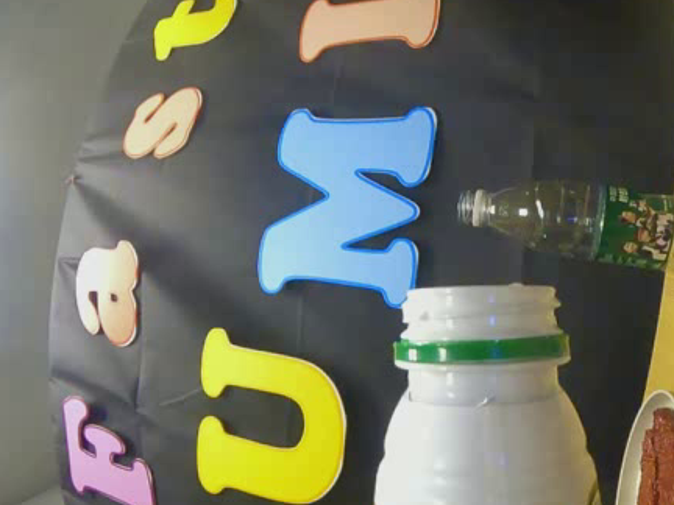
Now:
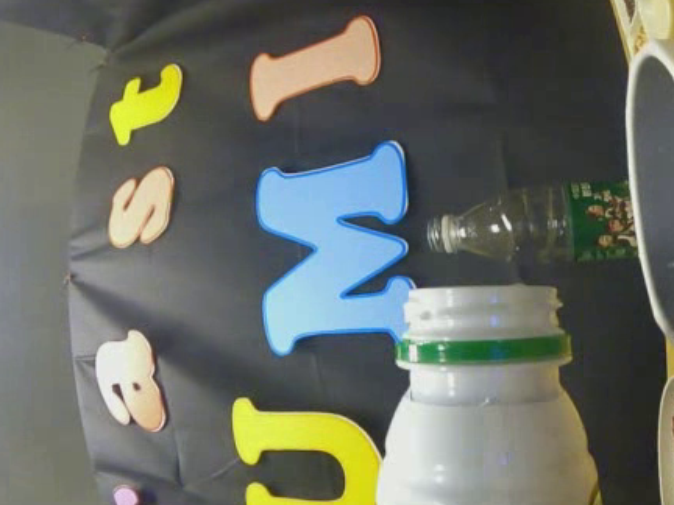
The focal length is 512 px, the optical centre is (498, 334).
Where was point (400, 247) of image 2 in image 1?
[411, 210]
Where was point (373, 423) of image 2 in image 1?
[345, 378]
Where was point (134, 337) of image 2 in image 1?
[124, 248]
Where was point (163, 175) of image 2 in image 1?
[192, 95]
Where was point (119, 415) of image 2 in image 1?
[88, 323]
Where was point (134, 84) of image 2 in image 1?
[187, 5]
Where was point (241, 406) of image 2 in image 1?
[215, 336]
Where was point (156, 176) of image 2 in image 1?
[185, 96]
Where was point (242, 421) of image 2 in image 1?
[213, 352]
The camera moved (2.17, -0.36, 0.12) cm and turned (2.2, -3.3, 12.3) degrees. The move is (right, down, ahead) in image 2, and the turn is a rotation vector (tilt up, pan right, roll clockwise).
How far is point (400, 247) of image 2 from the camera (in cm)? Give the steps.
Same point in image 1: (411, 210)
Lens distortion: too large to triangulate
Depth ≈ 78.8 cm
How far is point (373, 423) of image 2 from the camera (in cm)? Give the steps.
Same point in image 1: (345, 378)
Lens distortion: too large to triangulate
Depth ≈ 80.1 cm
